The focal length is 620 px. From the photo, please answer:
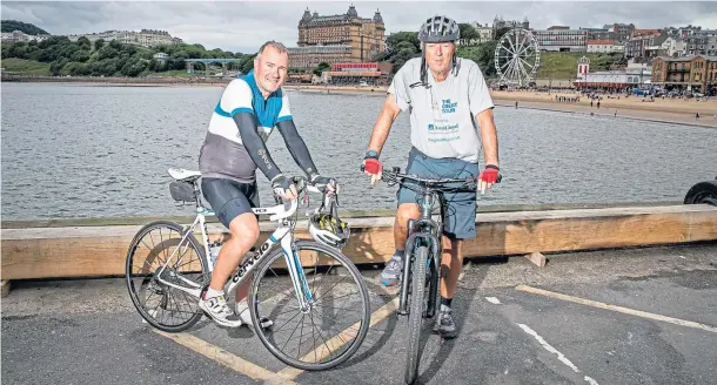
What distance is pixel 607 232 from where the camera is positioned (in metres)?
7.14

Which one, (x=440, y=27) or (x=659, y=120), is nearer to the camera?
(x=440, y=27)

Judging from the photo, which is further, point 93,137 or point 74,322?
point 93,137

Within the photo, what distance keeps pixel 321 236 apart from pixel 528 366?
1.80 meters

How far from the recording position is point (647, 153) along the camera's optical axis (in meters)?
38.7

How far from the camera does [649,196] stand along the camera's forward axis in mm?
23609

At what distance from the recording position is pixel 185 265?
5.45 m

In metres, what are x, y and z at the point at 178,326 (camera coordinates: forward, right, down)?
(4.93, -1.44, 1.07)

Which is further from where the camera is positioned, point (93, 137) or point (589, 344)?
point (93, 137)

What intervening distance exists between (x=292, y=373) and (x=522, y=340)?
1870 millimetres

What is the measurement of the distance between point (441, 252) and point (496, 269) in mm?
2639

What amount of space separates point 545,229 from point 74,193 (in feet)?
68.4

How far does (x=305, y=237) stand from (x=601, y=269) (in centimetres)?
332

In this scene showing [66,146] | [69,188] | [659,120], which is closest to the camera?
[69,188]

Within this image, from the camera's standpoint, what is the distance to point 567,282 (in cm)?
641

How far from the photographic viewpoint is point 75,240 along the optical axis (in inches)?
227

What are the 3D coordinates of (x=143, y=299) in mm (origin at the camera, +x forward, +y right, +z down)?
(5215, -1811, 908)

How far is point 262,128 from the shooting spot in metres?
4.66

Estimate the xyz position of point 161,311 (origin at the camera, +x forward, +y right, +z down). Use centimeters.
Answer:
(514, -164, 99)

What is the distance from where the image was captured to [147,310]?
200 inches

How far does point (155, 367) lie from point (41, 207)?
18835mm

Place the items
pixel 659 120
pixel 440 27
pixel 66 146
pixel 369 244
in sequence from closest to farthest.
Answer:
1. pixel 440 27
2. pixel 369 244
3. pixel 66 146
4. pixel 659 120

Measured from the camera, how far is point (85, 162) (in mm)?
32656
